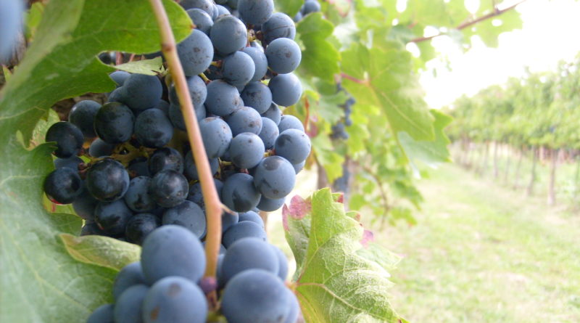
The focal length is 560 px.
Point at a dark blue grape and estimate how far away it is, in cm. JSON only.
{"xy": [172, 254], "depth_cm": 11.1}
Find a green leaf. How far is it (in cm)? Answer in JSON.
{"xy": [101, 250], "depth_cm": 13.4}
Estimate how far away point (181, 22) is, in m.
0.137
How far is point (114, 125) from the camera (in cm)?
15.3
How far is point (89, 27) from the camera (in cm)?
13.8
